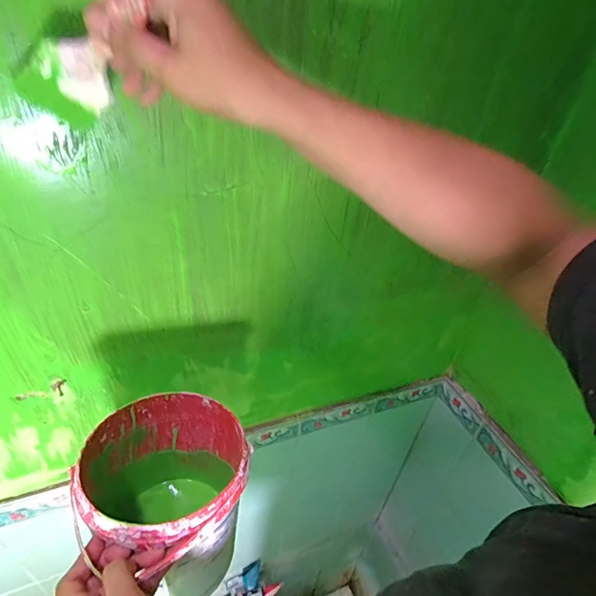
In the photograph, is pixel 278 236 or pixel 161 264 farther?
pixel 278 236

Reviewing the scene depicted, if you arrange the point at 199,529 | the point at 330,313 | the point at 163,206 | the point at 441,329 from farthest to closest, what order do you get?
the point at 441,329, the point at 330,313, the point at 163,206, the point at 199,529

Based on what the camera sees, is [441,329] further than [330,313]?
Yes

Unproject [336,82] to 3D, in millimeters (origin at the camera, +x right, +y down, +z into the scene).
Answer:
(45, -257, 477)

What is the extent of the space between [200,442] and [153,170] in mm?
358

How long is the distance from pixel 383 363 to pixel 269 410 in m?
0.326

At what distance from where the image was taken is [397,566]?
1.418 meters

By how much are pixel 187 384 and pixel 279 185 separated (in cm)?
36.1

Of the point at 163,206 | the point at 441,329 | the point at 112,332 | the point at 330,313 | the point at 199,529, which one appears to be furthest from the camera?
the point at 441,329

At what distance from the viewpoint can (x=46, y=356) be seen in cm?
51.7

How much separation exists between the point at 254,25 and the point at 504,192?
32.5 centimetres

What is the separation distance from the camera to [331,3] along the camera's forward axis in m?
0.441

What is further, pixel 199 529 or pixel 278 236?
pixel 278 236

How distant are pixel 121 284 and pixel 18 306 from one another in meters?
0.124

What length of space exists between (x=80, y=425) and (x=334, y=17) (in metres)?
0.680

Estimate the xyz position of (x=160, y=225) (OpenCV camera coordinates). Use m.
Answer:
(-0.175, -0.092, 0.483)

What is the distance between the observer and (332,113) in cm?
27.6

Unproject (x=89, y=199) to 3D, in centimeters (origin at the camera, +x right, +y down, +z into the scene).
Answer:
(-23.8, -11.1, 43.2)

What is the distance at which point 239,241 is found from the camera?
54.4cm

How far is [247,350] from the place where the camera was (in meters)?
0.665

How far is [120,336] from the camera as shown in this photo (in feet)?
1.798

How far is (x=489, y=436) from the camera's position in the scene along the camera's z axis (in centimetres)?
88.6

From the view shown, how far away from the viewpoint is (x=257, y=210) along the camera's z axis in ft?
1.740
